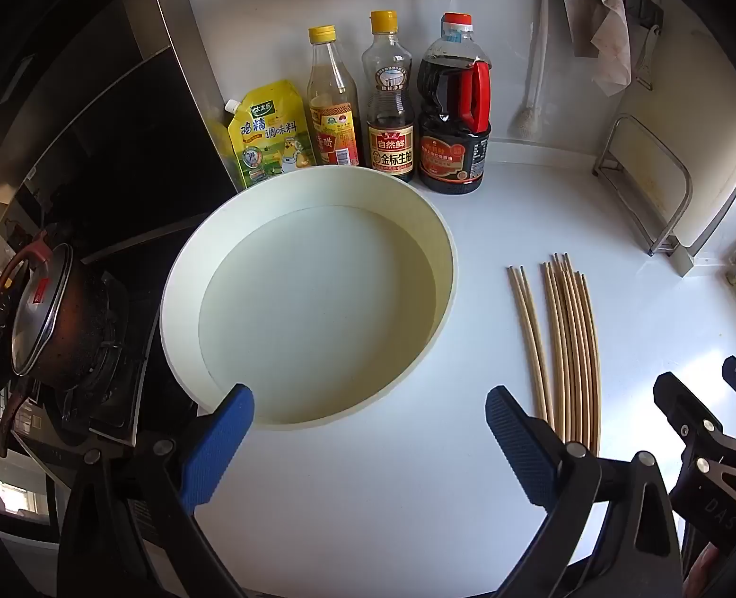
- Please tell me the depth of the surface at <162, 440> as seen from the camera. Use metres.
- 0.063 m
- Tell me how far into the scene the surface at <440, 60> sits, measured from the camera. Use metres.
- 0.241 m
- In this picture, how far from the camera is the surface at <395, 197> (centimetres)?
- 30.5 cm
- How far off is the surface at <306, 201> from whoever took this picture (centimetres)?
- 35.1 cm
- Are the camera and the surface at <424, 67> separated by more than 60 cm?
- nope
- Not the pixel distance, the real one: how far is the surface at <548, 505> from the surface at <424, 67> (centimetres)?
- 39.1 cm
